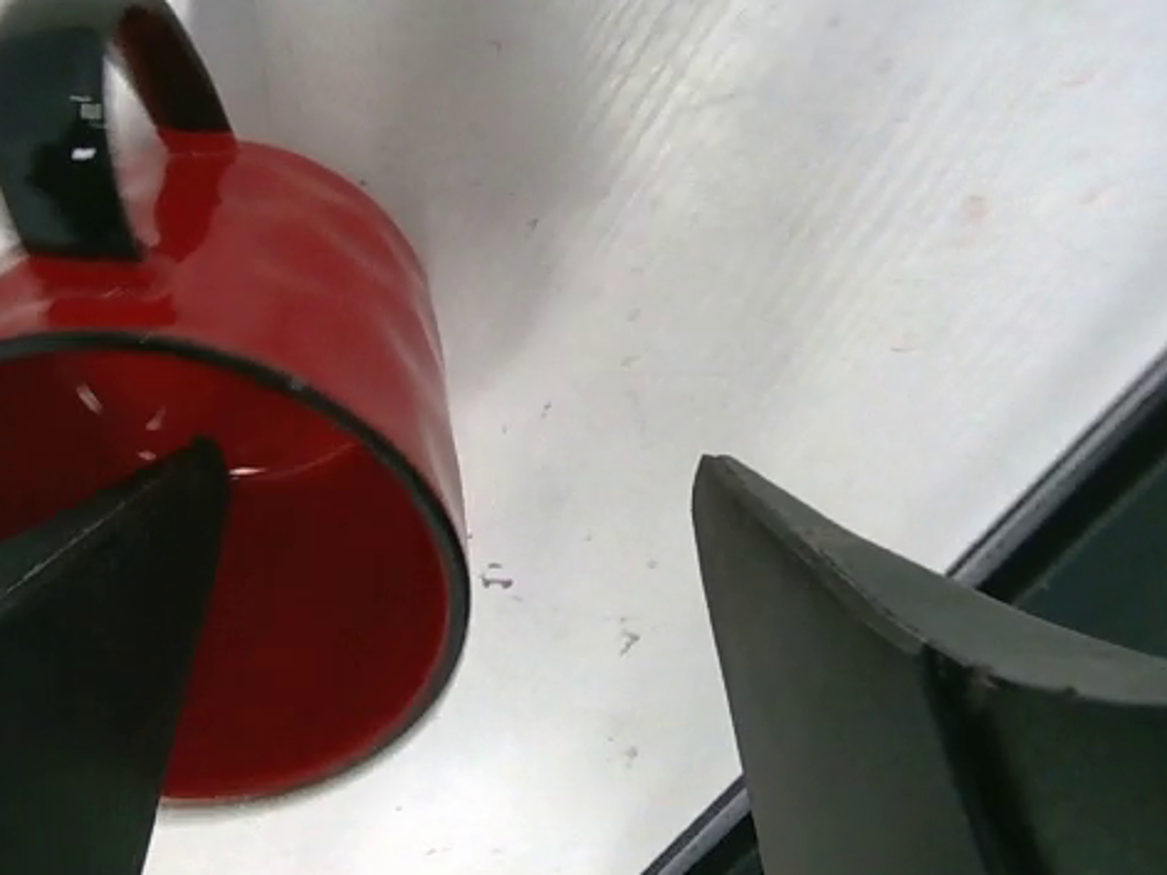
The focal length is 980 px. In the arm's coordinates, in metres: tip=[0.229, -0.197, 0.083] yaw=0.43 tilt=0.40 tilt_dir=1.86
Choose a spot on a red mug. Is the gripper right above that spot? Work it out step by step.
Red mug: at (263, 325)
Going straight down, the gripper lands at: (450, 299)
Offset right in the picture ≈ -0.023 m
Offset up in the picture ≈ 0.034 m (measured parallel to the ground, though from here the point appears below the landing spot)
Picture right, in the arm's axes = (cos(yaw), sin(yaw)) = (cos(0.43), sin(0.43)) = (0.909, 0.417)
Picture up, in the arm's axes = (-sin(yaw), cos(yaw)) = (-0.417, 0.909)
Move = offset right × picture right + offset up × picture up = -0.023 × (0.909, 0.417) + 0.034 × (-0.417, 0.909) = (-0.035, 0.021) m
Target = tip + move = (0.229, -0.197) + (-0.035, 0.021) = (0.194, -0.176) m
Distance to move = √((-0.035)² + 0.021²) = 0.041 m
Lined up (within 0.02 m)? 0.041 ≥ 0.02, so no
